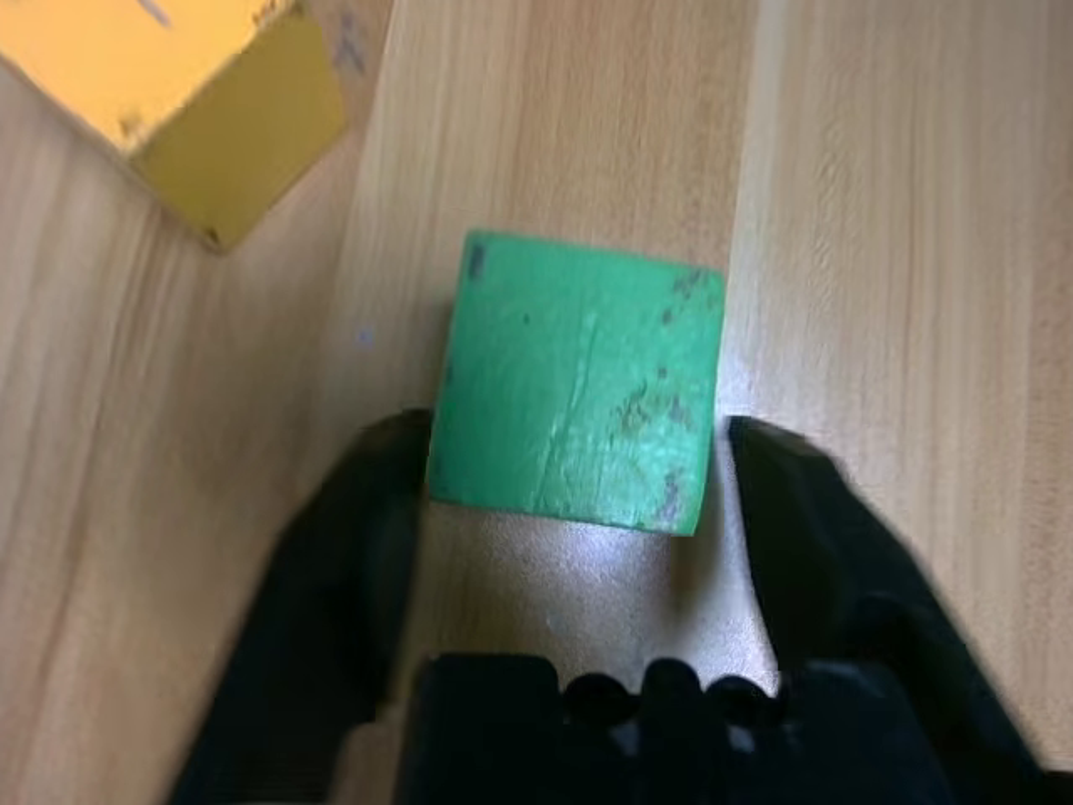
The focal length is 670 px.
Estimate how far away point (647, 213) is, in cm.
13.8
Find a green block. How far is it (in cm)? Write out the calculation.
Location: (575, 411)
Edges: (446, 363), (713, 404)
Size in pixels = sqrt((713 - 446)**2 + (404 - 363)**2) = 270 px
Physical size ~ 3.8 cm
Depth = focal length * physical size / size in pixels = 670 * 3.8 / 270 = 9.4 cm
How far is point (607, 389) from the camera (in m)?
0.09
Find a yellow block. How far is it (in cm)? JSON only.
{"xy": [218, 96], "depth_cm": 10.2}
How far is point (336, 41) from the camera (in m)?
0.14
